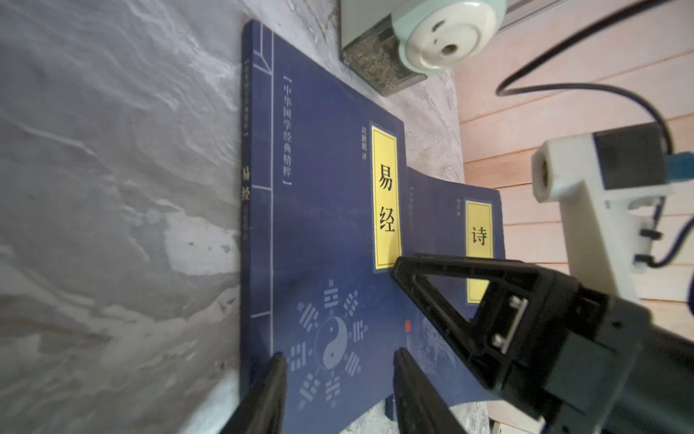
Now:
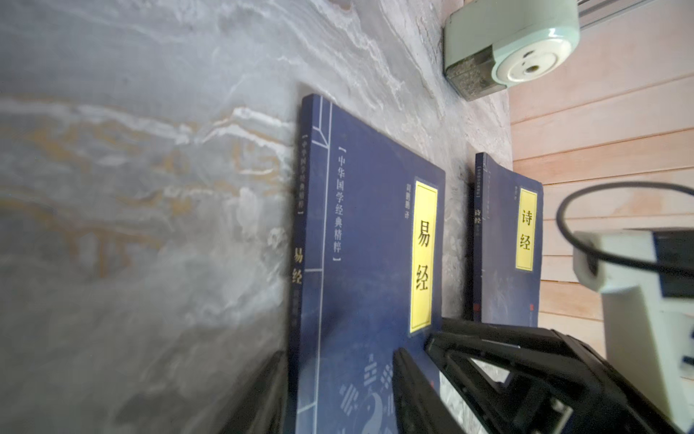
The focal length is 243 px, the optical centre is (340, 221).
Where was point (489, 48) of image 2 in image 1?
[388, 18]
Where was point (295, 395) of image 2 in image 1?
moved
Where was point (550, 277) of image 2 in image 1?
hidden
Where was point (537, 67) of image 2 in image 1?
[455, 48]
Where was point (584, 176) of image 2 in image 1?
hidden
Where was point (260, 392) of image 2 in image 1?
on the gripper
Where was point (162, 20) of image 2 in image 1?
out of view
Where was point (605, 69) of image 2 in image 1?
[554, 62]
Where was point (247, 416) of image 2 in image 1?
on the gripper
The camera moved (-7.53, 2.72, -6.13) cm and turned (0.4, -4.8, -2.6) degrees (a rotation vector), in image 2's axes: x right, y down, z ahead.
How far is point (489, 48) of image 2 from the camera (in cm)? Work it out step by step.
Match in image 1: (388, 18)
Lens distortion: small, but non-square pixels can throw off triangulation
Depth by eye ≈ 19.3 cm
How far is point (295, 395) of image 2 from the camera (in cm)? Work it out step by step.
Match in image 1: it moved, so can't triangulate
Depth by eye ≈ 9.0 cm
